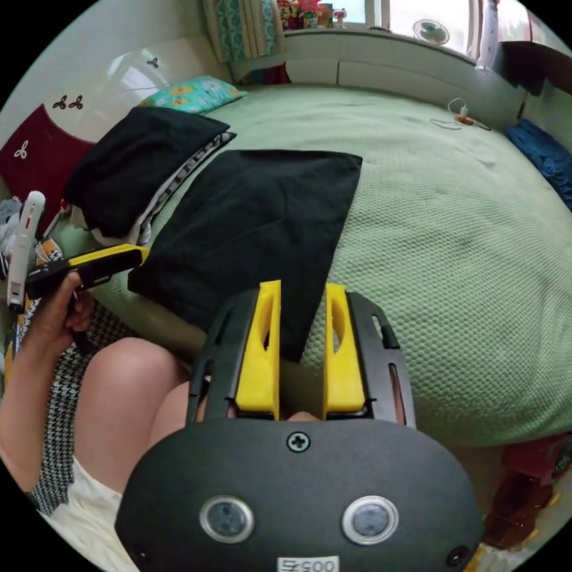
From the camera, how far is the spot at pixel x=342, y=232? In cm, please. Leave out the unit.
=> 25.3
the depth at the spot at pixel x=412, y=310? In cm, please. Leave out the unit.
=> 17.8
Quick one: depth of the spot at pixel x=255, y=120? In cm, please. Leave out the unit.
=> 53.6
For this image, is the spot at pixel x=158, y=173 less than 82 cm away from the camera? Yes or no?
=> Yes
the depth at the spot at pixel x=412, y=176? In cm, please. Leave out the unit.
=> 28.9
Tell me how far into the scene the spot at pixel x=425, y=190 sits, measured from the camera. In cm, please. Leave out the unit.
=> 26.6
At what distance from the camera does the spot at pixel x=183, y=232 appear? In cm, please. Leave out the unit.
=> 27.5
